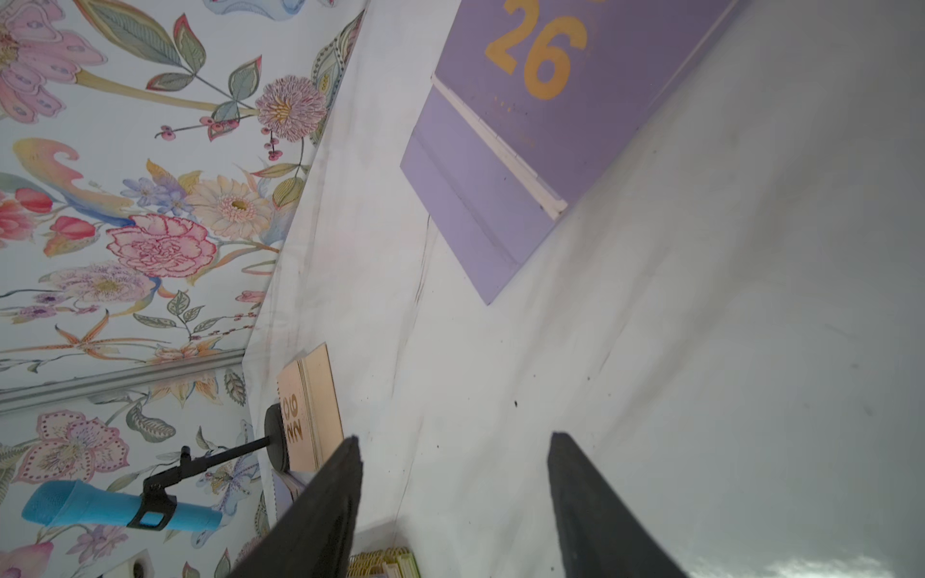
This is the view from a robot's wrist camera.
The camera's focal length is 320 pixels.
Operator: How much left-right adjustment before the fingers are lined up with the lilac calendar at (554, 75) in centimetres? Return JSON. Use signs: + is right.
Robot: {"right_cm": 5.3}
Operator: gripper cam: up or down to line up with the lilac calendar? Return JSON.
Robot: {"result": "up"}
Operator: Report the distance the lilac calendar lies ahead of the fingertips along the gripper's heading. Answer in centimetres. Return JSON.
Robot: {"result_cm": 13.7}
